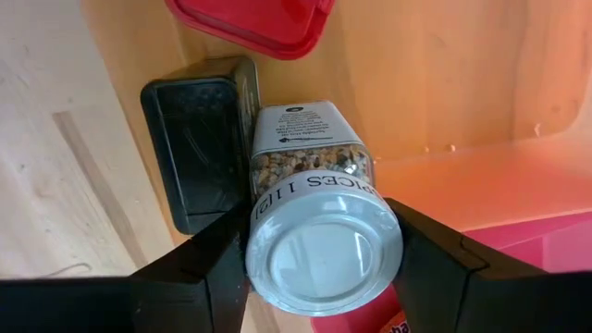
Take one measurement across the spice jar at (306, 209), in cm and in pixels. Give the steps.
True span ≈ 3.9 cm
Opposite edges: (253, 209), (390, 209)
Apparent span = 390 − 253 = 137 px
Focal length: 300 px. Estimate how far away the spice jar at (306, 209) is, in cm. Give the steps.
Distance from the camera = focal length × true span / apparent span = 300 × 3.9 / 137 = 8.5 cm
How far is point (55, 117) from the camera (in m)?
0.18
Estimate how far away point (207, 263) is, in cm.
6.3
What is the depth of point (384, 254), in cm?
8.6
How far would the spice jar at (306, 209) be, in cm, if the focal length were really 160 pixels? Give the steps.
Distance from the camera = focal length × true span / apparent span = 160 × 3.9 / 137 = 4.6 cm
